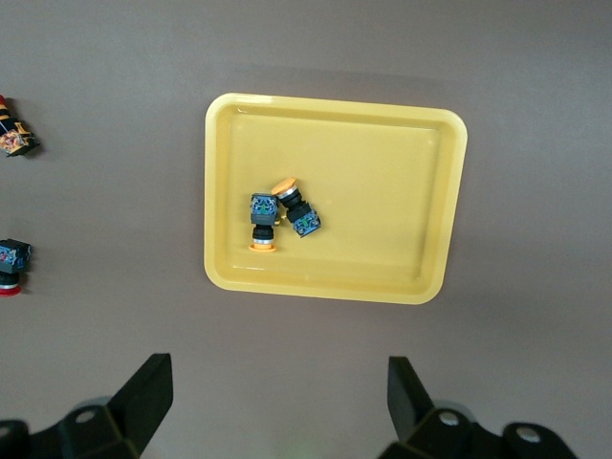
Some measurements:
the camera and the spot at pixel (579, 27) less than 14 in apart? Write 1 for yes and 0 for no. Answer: 0
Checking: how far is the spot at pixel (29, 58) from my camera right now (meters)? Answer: ~0.483 m
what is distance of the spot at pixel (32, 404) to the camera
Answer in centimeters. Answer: ~61.6 cm
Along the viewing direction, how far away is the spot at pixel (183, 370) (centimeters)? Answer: ~59.2 cm
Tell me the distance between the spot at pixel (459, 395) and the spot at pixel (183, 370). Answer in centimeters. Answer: ~44.5 cm
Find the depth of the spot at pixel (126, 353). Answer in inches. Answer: ~23.1 in
